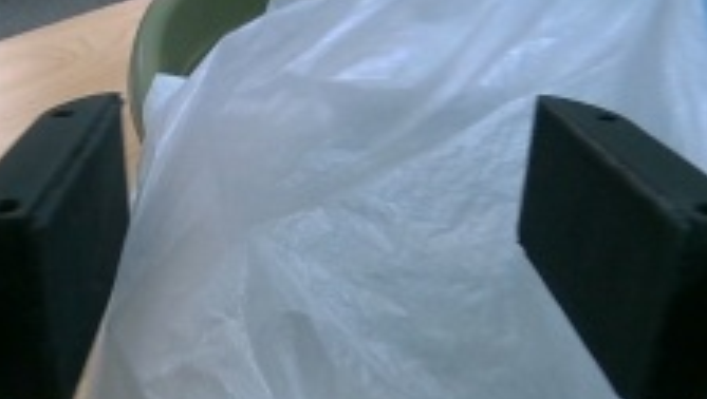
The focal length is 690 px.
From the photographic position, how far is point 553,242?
0.105 m

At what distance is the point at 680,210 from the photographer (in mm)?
79

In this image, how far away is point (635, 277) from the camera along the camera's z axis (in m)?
0.086

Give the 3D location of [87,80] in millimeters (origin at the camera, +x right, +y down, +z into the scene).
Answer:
(-197, -88, 487)

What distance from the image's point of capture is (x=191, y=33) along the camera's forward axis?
239mm

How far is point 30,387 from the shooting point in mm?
78

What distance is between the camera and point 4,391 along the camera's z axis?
78mm

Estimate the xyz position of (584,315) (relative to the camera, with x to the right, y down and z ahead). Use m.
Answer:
(0.031, 0.015, 0.097)

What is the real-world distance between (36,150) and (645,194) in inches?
2.95

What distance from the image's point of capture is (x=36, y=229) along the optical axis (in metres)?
0.072

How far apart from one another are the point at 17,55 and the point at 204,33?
0.318m

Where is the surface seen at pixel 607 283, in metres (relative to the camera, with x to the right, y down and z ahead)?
(0.032, 0.011, 0.092)

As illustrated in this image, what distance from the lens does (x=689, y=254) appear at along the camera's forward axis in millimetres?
78

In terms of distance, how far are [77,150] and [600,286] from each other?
0.231 ft

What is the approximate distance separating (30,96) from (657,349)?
47.0 cm

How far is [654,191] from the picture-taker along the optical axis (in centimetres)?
8.3

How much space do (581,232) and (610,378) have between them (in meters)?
0.019

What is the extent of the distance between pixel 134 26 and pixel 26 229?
1.716 feet
